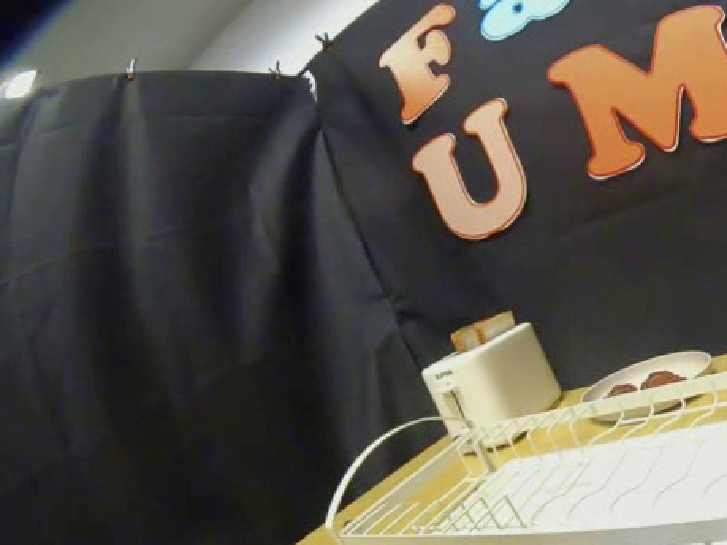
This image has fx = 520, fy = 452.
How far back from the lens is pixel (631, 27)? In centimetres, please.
74.6
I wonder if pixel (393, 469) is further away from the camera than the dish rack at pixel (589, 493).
yes
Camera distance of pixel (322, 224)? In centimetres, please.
137.4
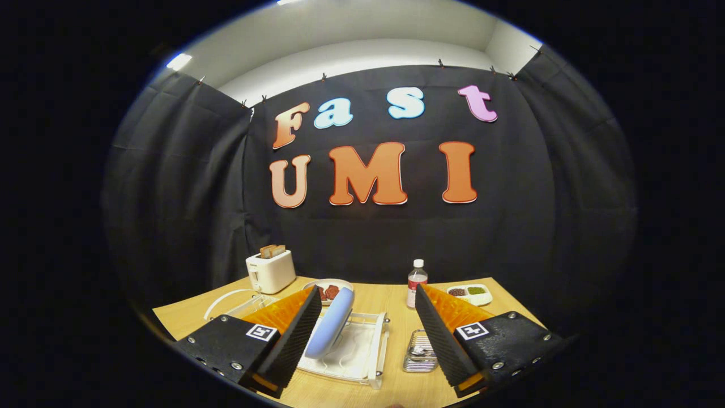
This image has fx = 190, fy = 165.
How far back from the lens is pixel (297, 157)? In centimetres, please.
86.8
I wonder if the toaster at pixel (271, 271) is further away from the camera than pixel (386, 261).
no
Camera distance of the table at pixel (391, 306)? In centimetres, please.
52.2
